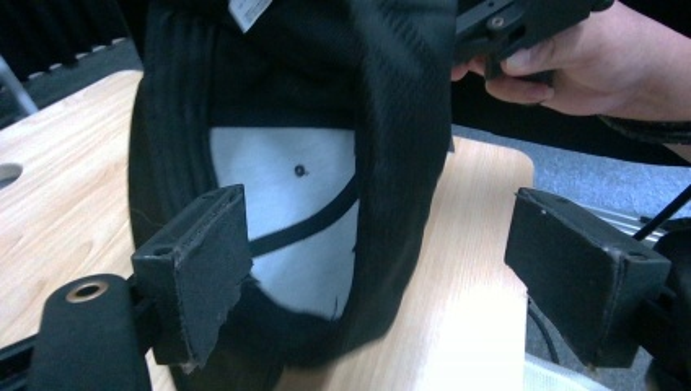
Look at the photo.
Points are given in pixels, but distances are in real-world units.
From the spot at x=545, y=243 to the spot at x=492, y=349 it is 18 centimeters.
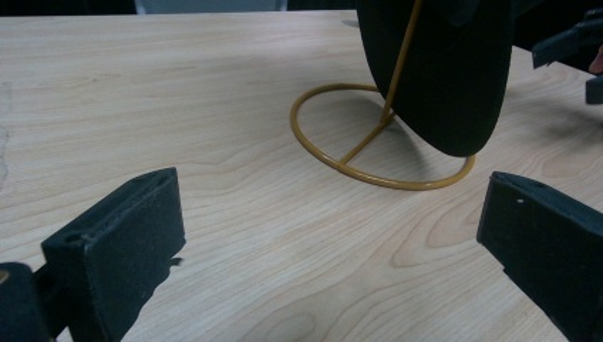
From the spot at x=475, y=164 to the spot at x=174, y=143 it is 24 centimeters.
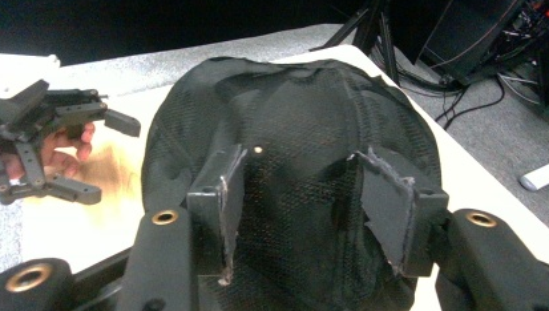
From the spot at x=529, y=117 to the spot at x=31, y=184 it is 202 centimeters.
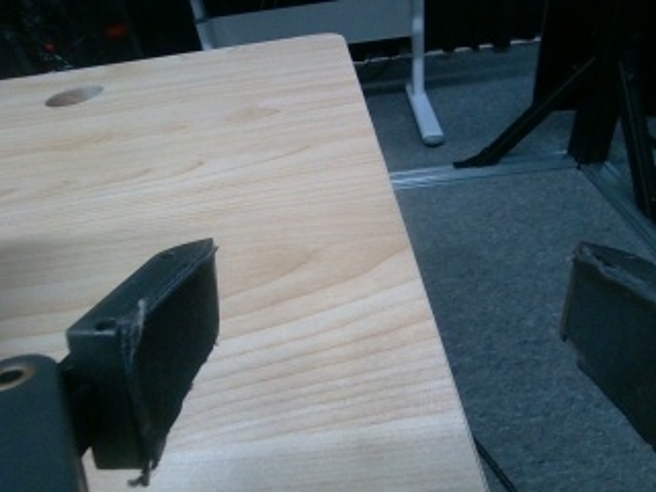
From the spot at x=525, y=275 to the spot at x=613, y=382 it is 107 centimeters.
